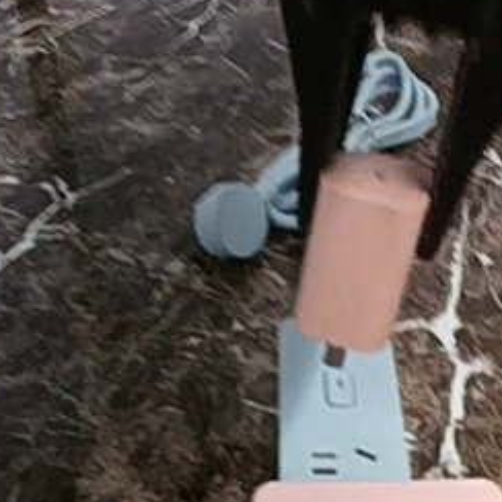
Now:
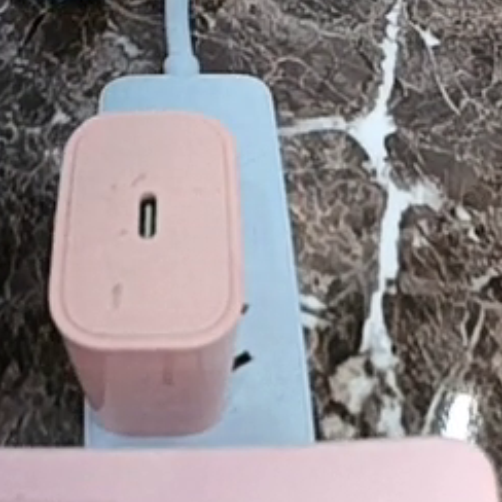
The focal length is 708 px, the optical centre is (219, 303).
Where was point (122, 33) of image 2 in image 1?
[273, 270]
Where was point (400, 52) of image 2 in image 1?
[463, 270]
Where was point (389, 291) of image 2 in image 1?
[458, 427]
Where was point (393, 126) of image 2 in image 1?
[460, 322]
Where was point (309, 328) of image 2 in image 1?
[408, 451]
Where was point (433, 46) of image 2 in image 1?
[487, 264]
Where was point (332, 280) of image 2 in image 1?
[420, 422]
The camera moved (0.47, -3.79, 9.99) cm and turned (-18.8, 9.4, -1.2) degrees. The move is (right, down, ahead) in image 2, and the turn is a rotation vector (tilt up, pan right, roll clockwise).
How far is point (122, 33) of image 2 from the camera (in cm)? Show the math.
In image 1: (273, 270)
Lens distortion: too large to triangulate
Estimated depth ≈ 22.0 cm
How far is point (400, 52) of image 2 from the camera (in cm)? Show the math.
In image 1: (463, 270)
Lens distortion: too large to triangulate
Estimated depth ≈ 23.0 cm
